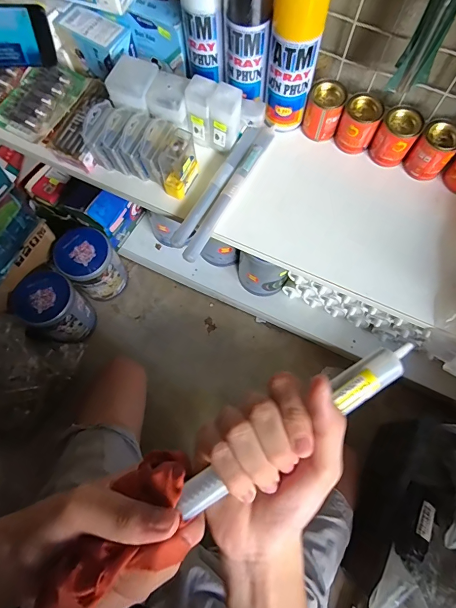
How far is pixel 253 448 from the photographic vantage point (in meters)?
0.213

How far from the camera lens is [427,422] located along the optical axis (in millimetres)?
609

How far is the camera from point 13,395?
0.693 m

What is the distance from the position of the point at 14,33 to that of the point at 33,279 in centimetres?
41.1

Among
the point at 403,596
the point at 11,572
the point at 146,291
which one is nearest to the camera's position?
the point at 11,572

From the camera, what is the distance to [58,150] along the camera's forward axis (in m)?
0.554

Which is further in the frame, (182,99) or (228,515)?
(182,99)

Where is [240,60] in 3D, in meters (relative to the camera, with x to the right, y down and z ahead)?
(0.017, -0.341, 0.509)

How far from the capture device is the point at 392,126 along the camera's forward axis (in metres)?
0.532

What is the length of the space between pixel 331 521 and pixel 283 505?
39.9cm

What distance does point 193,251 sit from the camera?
0.524 m

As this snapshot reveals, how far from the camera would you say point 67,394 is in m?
0.796

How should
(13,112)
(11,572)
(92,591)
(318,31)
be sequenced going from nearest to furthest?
1. (92,591)
2. (11,572)
3. (318,31)
4. (13,112)

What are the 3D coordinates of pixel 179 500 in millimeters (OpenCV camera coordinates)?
(-29, 118, 219)

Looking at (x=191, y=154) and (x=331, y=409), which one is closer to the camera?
(x=331, y=409)

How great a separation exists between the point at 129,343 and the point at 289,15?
681 millimetres

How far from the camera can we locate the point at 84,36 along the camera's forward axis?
547 mm

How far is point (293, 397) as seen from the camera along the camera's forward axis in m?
0.221

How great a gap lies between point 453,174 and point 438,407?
1.518 feet

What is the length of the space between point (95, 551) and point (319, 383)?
15.7 centimetres

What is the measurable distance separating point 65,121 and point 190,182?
0.705ft

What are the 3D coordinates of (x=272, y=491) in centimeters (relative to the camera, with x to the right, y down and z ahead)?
(2.8, 11.6, 22.4)

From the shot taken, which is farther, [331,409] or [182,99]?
[182,99]
